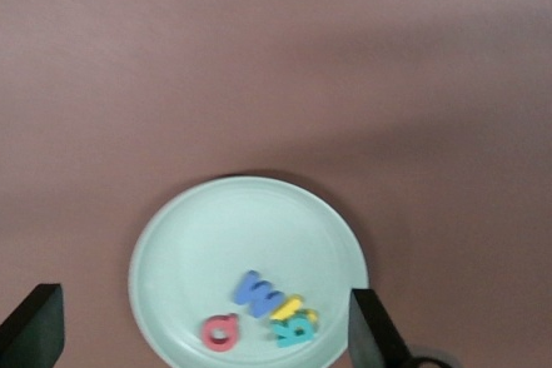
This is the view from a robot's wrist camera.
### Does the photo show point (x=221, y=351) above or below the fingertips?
Below

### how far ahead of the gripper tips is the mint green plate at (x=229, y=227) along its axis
Approx. 0.256 meters

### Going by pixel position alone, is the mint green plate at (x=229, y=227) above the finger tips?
Yes

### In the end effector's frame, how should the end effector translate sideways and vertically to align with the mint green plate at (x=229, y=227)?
0.003 meters right, then 0.046 meters down

